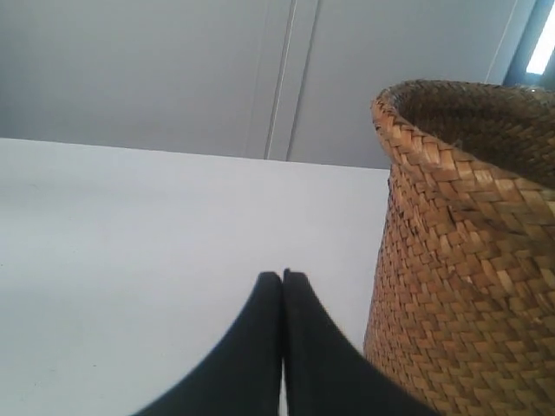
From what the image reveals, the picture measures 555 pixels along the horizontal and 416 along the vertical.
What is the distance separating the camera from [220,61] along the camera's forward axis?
109.9cm

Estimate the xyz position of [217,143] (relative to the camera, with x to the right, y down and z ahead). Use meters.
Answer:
(-0.164, -0.127, 1.189)

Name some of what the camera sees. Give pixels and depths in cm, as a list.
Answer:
- straw basket [468, 259]: 19.2 cm

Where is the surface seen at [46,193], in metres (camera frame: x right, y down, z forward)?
(-0.293, 0.006, 0.551)

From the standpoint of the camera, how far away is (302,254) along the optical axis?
20.38 inches

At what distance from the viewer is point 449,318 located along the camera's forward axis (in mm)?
212

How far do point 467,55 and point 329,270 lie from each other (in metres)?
1.024

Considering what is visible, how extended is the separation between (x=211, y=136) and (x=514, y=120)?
3.013 ft

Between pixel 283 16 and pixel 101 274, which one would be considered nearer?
pixel 101 274

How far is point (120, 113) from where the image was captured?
109.7 centimetres

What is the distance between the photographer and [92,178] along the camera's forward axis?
2.010 ft

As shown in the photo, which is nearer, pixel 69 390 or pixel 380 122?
pixel 380 122

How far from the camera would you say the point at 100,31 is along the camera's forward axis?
1.009 meters

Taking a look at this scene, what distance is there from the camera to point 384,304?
27.6 cm

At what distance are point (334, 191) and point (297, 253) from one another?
0.234 m

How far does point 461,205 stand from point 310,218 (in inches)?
17.30

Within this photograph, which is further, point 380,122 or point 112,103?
point 112,103

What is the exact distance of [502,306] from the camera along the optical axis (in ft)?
0.604
